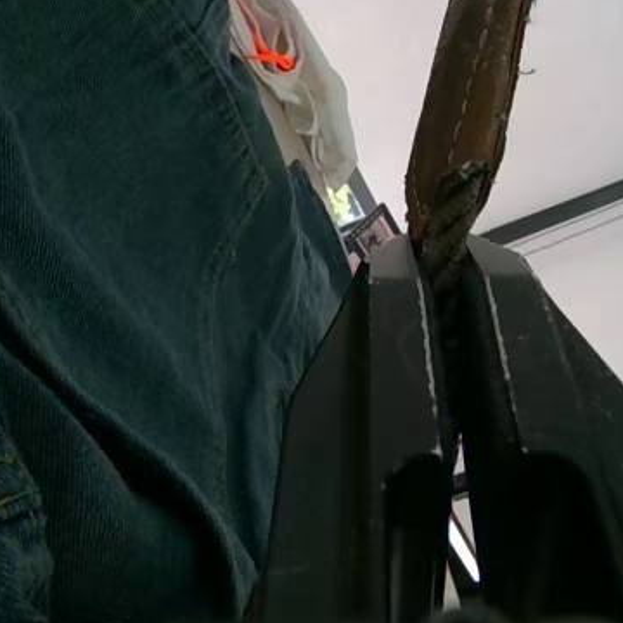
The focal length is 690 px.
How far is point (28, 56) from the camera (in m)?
0.193
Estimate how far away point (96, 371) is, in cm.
17.9
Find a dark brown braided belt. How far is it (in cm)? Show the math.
Position in the image: (471, 77)
Opposite edges: (420, 111), (506, 131)
Apparent size = √((506 − 420)² + (131 − 111)²) = 88 px
Actual size ≈ 1.2 cm
Depth = focal length × actual size ÷ apparent size = 690 × 1.2 ÷ 88 = 9.4 cm
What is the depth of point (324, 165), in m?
0.833
